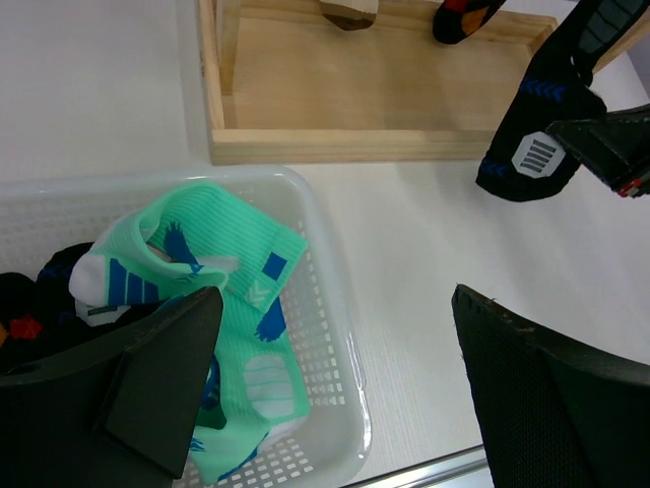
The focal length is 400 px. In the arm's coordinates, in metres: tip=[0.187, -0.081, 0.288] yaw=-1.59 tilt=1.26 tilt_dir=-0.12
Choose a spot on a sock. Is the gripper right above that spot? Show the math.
Sock: pixel (526, 167)
Spot straight below the gripper: (262, 353)
Offset right in the image ≈ 0.245 m
Offset up in the image ≈ 0.186 m
Image right, in the arm's axes = (cos(yaw), sin(yaw)) = (cos(-1.59), sin(-1.59)) = (-0.019, -1.000)
Image up, in the arm's axes = (-sin(yaw), cos(yaw)) = (1.000, -0.019)
Move = offset right × image right + offset up × image up = 0.245 × (-0.019, -1.000) + 0.186 × (1.000, -0.019) = (0.181, -0.249) m
Goal = tip + move = (0.187, -0.081) + (0.181, -0.249) = (0.368, -0.330) m
Distance to move = √(0.181² + (-0.249)²) = 0.308 m
Lined up (within 0.02 m)? 0.308 ≥ 0.02, so no
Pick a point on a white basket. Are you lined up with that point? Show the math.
White basket: pixel (51, 216)
Spot straight below the gripper: (262, 353)
Offset right in the image ≈ -0.179 m
Offset up in the image ≈ 0.099 m
Image right, in the arm's axes = (cos(yaw), sin(yaw)) = (cos(-1.59), sin(-1.59)) = (-0.019, -1.000)
Image up, in the arm's axes = (-sin(yaw), cos(yaw)) = (1.000, -0.019)
Move = offset right × image right + offset up × image up = -0.179 × (-0.019, -1.000) + 0.099 × (1.000, -0.019) = (0.102, 0.177) m
Goal = tip + move = (0.187, -0.081) + (0.102, 0.177) = (0.289, 0.096) m
Distance to move = √(0.102² + 0.177²) = 0.204 m
Lined up (within 0.02 m)? 0.204 ≥ 0.02, so no
